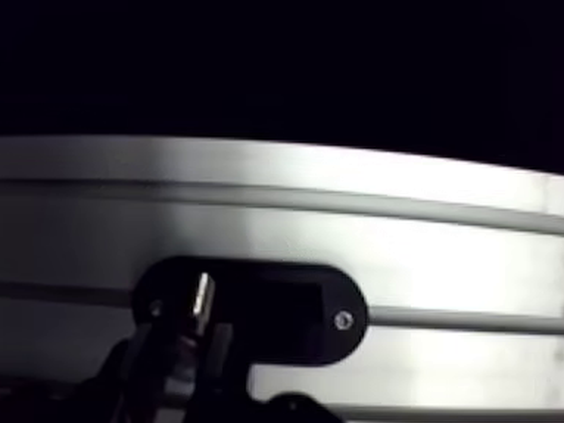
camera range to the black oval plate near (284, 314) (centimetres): 23.9
